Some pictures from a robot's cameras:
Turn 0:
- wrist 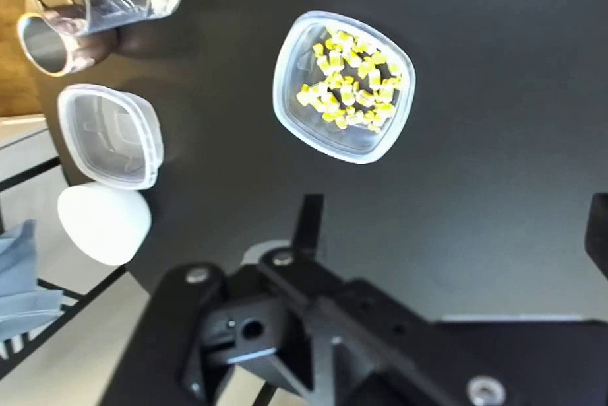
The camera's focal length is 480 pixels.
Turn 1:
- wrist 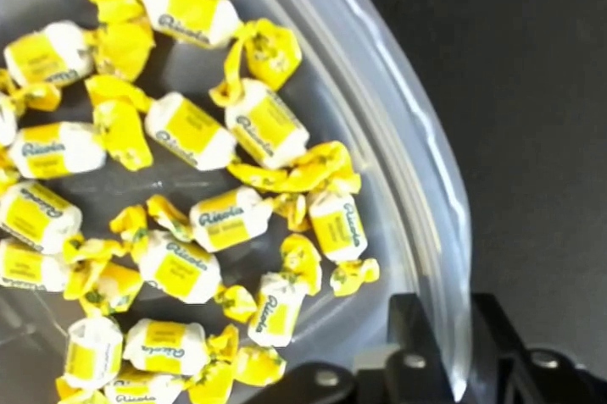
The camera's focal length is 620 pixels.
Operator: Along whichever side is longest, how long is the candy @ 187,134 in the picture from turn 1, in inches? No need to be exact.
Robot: I make the candy @ 187,134 in the picture from turn 1 about 1 inch.
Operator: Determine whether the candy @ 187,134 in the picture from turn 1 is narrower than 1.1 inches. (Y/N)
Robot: Y.
